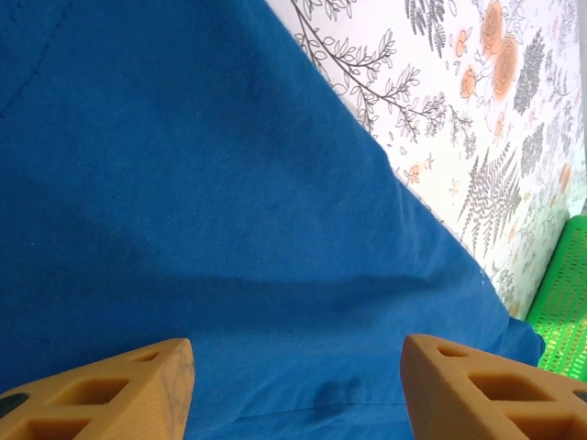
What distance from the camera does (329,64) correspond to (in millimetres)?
133

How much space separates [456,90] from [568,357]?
508mm

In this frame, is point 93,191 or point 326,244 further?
point 326,244

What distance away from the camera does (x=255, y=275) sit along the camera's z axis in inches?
4.98

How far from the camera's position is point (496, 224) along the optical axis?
330 mm

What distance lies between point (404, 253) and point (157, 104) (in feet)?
0.467

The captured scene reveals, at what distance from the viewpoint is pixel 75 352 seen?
3.57 inches

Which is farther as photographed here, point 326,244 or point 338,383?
point 338,383

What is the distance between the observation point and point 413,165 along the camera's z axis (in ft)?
0.638

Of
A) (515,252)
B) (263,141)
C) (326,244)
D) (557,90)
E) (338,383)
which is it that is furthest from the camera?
(515,252)

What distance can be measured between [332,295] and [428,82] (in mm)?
119

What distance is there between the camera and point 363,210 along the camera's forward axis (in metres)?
0.158

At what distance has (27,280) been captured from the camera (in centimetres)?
8.2

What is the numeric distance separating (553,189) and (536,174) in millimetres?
115

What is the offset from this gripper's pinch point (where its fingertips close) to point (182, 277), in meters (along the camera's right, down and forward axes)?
(-0.034, -0.018, 0.015)

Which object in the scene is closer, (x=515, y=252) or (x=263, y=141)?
(x=263, y=141)

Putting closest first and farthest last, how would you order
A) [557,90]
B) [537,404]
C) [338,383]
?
[537,404], [338,383], [557,90]

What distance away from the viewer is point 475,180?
0.867 feet

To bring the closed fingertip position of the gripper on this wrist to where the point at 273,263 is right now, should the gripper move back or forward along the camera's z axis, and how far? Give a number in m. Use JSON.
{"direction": "forward", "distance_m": 0.038}

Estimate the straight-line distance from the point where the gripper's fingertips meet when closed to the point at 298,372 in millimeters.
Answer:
65

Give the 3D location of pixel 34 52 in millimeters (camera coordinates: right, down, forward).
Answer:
(-52, -34, 72)

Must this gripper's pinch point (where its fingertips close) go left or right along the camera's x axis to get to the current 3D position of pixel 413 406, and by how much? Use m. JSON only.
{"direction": "right", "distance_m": 0.028}

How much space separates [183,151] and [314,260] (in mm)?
70

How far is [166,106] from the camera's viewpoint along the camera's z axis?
93 mm

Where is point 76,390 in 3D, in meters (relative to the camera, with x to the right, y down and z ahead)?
(-0.042, 0.033, 0.070)

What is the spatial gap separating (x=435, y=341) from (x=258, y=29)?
95mm

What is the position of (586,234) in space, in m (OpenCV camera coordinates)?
(0.474, 0.022, 0.571)
